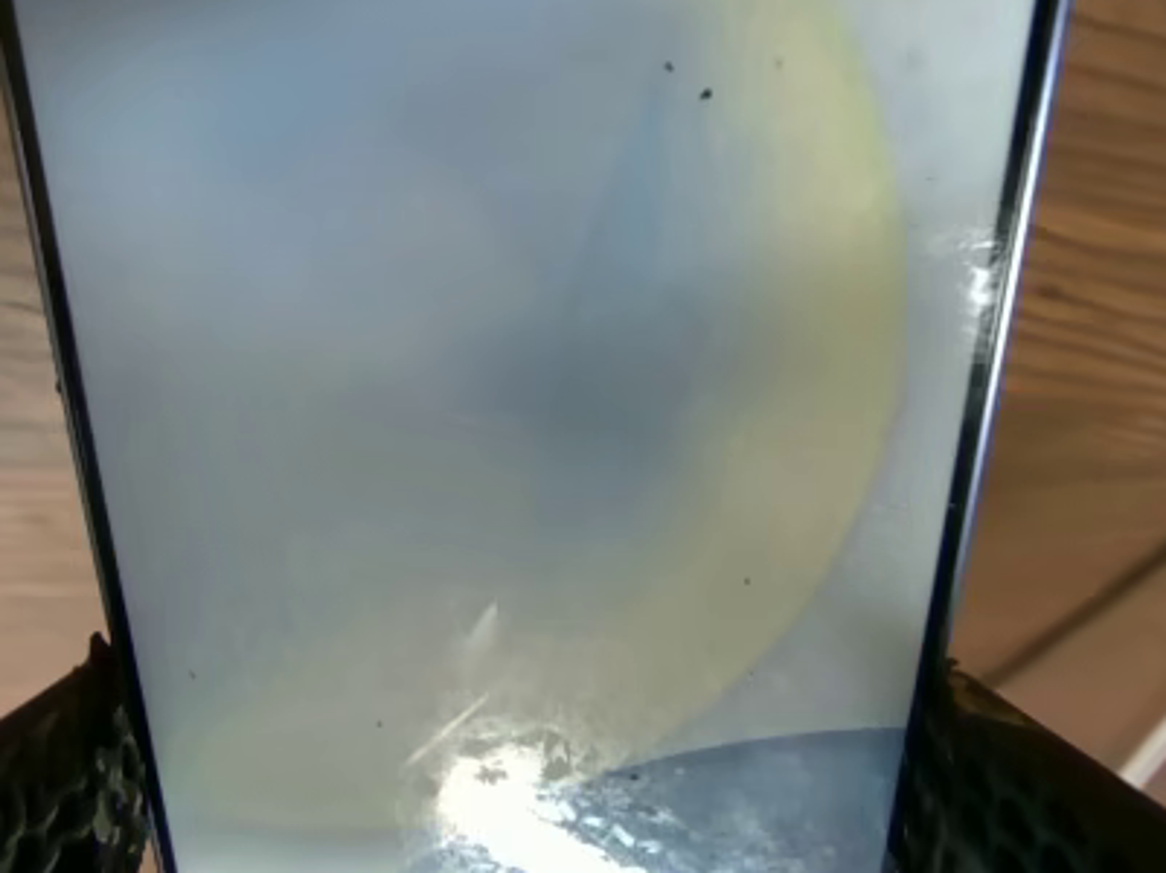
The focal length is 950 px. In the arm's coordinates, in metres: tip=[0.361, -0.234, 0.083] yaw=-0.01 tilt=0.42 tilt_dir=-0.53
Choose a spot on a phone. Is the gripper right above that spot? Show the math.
Phone: at (524, 138)
Going straight down, the gripper lands at: (527, 712)
Gap right in the image ≈ 0.001 m
Gap up in the image ≈ 0.058 m
Image right, in the arm's axes = (cos(yaw), sin(yaw)) = (cos(-0.01), sin(-0.01)) = (1.000, -0.010)
Image up, in the arm's axes = (-sin(yaw), cos(yaw)) = (0.010, 1.000)
Move = gap right * image right + gap up * image up = 0.001 * (1.000, -0.010) + 0.058 * (0.010, 1.000) = (0.002, 0.058) m
New position = tip + move = (0.361, -0.234) + (0.002, 0.058) = (0.363, -0.176) m
Distance to move = sqrt(0.002^2 + 0.058^2) = 0.058 m
Lined up (within 0.02 m)? 0.058 >= 0.02, so no
